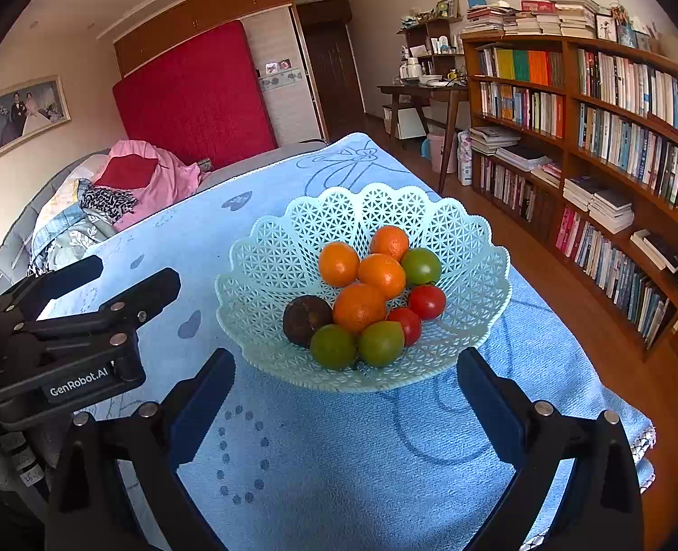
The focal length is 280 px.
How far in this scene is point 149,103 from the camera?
7.316ft

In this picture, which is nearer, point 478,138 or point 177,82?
point 478,138

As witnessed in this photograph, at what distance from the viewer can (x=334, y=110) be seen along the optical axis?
4.874 m

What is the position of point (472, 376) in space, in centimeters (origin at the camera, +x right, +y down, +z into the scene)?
(5.0, 3.8, 9.1)

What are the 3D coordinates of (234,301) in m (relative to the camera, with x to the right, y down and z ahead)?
(-0.075, 0.019, 0.190)

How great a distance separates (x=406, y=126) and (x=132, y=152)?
2.632 m

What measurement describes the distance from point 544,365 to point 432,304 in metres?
0.101

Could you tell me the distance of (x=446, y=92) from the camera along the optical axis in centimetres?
138.8

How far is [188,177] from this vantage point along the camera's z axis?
76.24 inches

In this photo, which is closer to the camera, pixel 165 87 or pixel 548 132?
pixel 548 132

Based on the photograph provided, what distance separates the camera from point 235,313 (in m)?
0.180

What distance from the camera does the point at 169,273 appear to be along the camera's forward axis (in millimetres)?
129

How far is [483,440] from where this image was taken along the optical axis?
129mm

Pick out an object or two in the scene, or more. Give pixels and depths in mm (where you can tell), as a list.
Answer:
- pale green lattice basket (275, 249): 253 mm
- blue towel-covered table (329, 465): 142 mm
- wooden floor (549, 294): 987 mm
- tall bookshelf (617, 136)

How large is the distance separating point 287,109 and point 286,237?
133.62 inches

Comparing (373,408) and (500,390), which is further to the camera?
(373,408)

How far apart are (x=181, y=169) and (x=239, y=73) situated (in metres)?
1.403

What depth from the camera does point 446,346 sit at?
16.2cm
